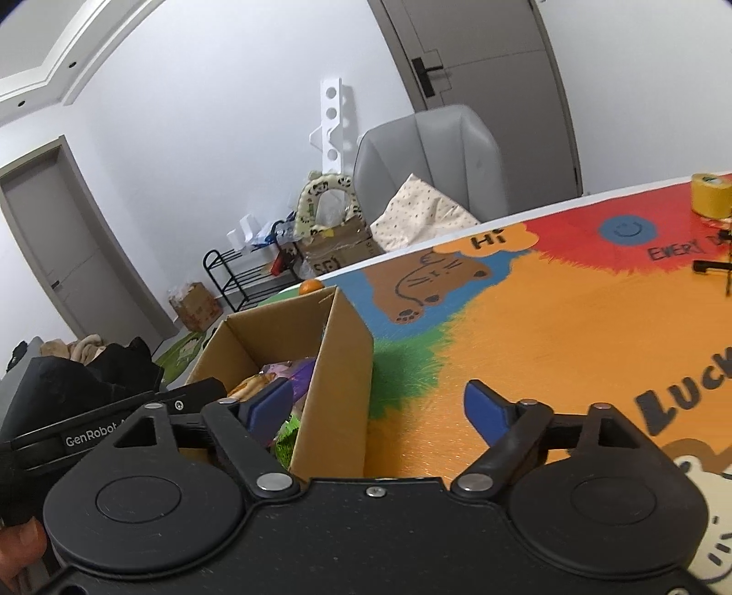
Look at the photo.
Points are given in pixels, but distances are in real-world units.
Measured point to point, the spot at (591, 143) and the spot at (259, 88) are 1.85 m apart.
The spot at (259, 88) appears at a camera distance of 1.60 m.
Seen from the camera, the spot at (570, 58) lies at a depth of 1.16 m.
